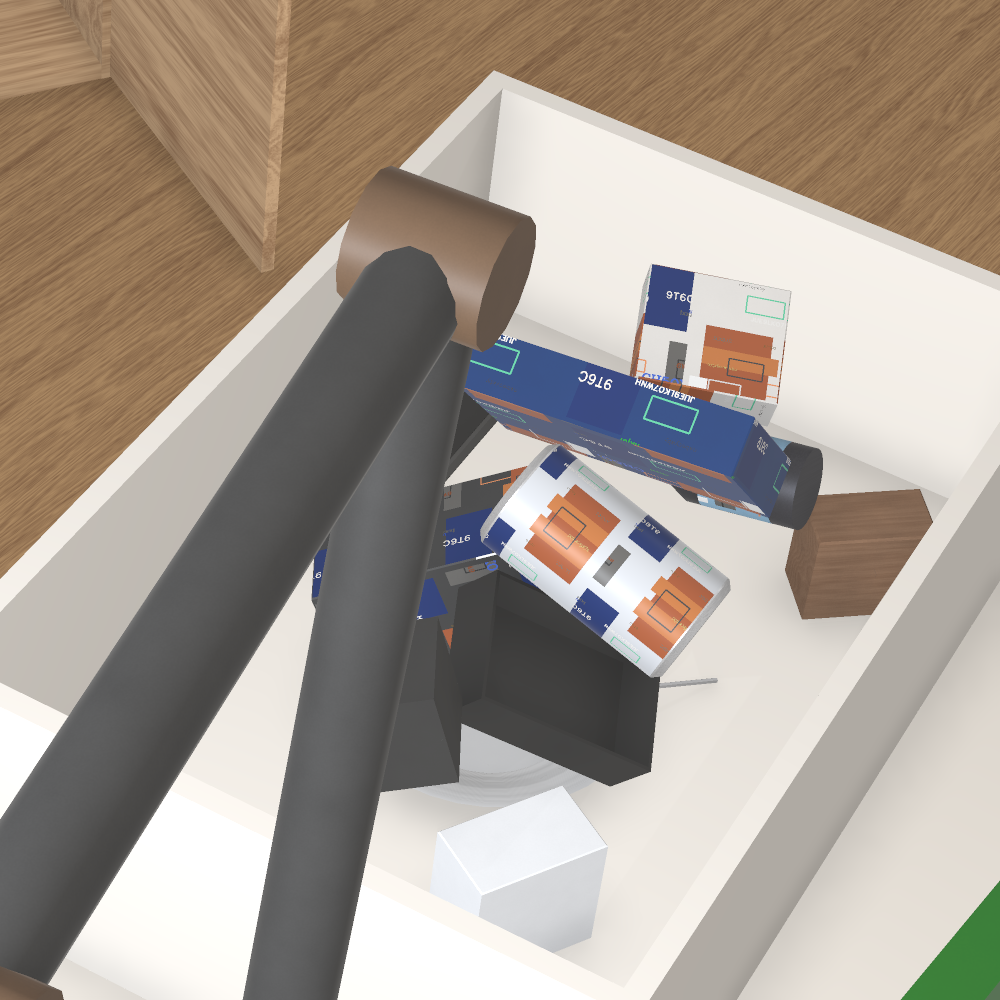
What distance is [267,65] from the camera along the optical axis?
3.074m

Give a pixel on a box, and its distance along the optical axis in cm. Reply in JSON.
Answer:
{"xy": [712, 339], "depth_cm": 188.4}

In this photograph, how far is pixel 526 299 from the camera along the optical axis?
210.6 cm

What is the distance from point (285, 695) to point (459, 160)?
357mm

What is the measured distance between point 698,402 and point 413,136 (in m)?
1.664

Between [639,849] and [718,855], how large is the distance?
0.722ft

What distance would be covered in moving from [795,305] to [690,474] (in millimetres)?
211

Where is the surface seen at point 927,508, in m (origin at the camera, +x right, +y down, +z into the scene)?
(0.251, 0.005, 1.930)

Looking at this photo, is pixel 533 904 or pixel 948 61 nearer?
pixel 533 904

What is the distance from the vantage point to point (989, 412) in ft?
6.479

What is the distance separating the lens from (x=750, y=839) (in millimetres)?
1595

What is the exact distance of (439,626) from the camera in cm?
168.2

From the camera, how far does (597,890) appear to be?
5.661 feet

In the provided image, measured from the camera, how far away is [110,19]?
3.391 metres

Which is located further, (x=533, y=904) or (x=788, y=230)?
(x=788, y=230)

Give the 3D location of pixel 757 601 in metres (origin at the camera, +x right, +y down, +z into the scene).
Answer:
(0.152, 0.060, 1.950)

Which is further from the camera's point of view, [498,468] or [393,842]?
[498,468]

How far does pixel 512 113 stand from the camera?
2018 millimetres

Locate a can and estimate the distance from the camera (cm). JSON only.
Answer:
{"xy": [604, 559], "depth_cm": 169.6}
